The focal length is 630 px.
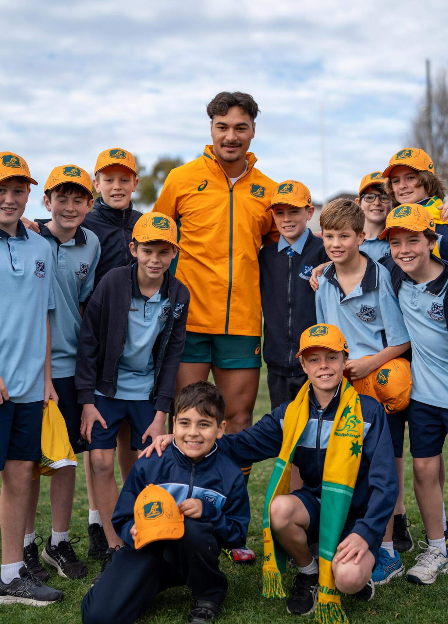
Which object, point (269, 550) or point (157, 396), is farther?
point (157, 396)

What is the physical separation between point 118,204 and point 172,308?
88 centimetres

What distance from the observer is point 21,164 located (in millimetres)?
3623

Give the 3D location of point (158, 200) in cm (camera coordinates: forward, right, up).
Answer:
(448, -47, 78)

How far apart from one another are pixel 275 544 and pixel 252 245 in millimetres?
1995

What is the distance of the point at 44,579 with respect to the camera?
12.3 ft

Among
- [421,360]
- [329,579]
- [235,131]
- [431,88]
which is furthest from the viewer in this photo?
[431,88]

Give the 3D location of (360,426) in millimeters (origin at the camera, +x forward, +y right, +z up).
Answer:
(3352, 720, -604)

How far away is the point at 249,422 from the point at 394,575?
138 cm

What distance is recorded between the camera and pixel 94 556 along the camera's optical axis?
4152 millimetres

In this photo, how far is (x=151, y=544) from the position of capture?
3.16 metres

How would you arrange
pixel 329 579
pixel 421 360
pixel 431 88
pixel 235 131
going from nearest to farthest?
pixel 329 579
pixel 421 360
pixel 235 131
pixel 431 88

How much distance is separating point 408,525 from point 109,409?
7.44 feet

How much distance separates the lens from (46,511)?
5738 mm

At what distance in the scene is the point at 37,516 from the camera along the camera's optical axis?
18.0ft

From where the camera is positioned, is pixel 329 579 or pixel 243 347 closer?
pixel 329 579

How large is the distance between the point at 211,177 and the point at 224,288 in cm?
80

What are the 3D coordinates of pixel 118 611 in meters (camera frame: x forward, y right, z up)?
(3.02, -0.50, -1.43)

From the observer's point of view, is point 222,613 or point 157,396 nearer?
point 222,613

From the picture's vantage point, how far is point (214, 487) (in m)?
3.30

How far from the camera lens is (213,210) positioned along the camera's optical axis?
4.36 m

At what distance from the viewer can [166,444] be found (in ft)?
11.2

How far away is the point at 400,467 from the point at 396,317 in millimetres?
1114
